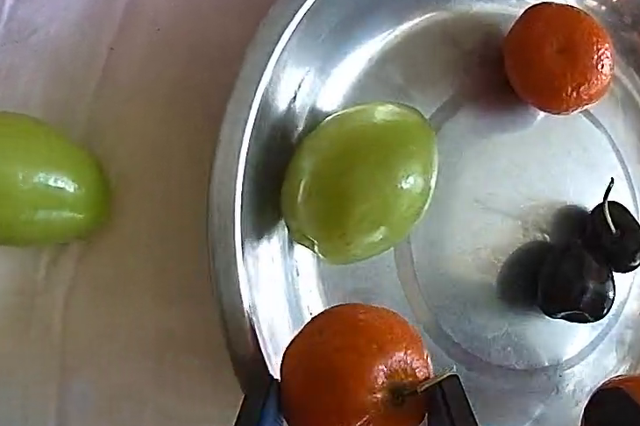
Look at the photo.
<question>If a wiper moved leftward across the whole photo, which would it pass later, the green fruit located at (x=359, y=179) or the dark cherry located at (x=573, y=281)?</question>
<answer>the green fruit</answer>
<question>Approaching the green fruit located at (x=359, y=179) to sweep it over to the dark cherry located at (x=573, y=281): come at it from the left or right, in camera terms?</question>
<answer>left</answer>
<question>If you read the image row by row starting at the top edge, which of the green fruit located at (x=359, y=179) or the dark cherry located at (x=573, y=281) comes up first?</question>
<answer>the green fruit</answer>
